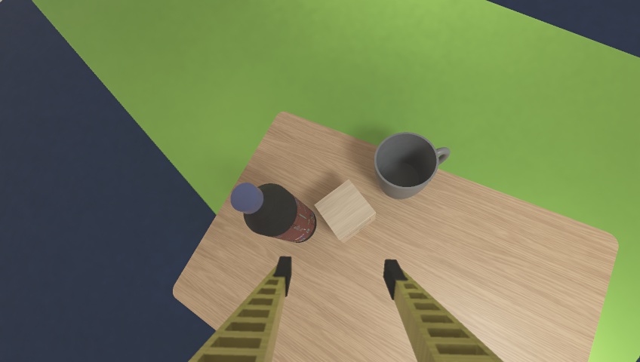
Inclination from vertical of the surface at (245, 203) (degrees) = 90°
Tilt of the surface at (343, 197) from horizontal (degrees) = 0°
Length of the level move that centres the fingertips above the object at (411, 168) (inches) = 6.0 inches
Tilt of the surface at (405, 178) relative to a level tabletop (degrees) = 0°
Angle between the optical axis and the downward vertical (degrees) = 21°
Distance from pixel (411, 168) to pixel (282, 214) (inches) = 9.6 inches
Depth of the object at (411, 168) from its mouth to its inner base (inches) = 3.4 inches
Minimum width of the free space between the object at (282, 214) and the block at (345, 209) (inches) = 0.5 inches
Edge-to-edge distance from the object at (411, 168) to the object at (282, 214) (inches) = 4.5 inches
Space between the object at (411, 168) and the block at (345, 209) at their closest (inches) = 1.2 inches
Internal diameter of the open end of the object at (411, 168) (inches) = 3.0 inches
